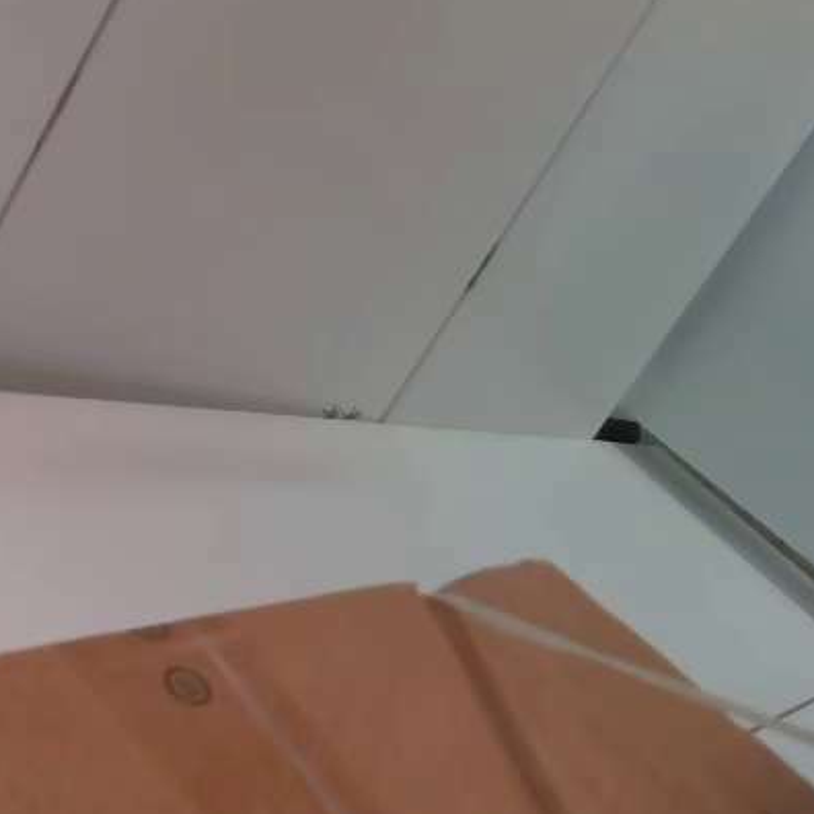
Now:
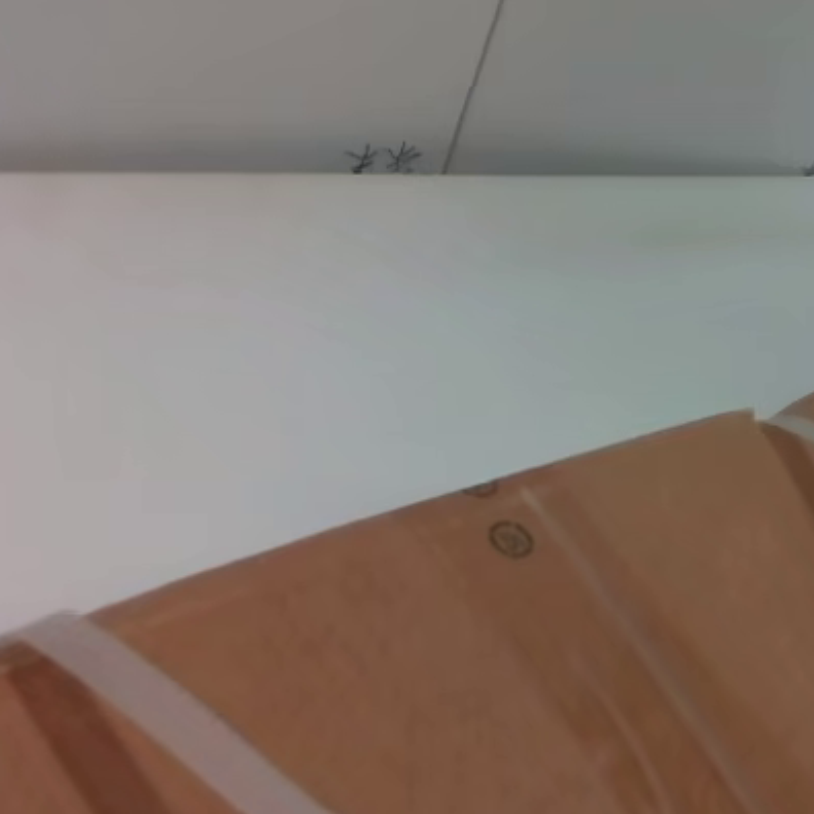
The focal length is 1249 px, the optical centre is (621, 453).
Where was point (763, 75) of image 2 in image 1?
[287, 321]
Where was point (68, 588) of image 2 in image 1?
out of view
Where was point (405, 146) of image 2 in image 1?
out of view
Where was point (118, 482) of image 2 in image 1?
out of view
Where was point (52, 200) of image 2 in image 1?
out of view
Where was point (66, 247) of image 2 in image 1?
out of view
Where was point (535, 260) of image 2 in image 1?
[10, 483]
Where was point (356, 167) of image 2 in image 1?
out of view
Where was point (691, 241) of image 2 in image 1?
[195, 474]
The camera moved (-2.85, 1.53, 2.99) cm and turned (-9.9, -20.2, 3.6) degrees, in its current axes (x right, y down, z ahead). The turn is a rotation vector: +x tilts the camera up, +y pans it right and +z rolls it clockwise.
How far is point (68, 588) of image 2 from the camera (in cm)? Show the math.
In image 1: out of view, so can't triangulate
Depth ≈ 43.3 cm
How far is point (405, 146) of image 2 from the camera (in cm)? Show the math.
In image 1: out of view, so can't triangulate
Depth ≈ 76.5 cm
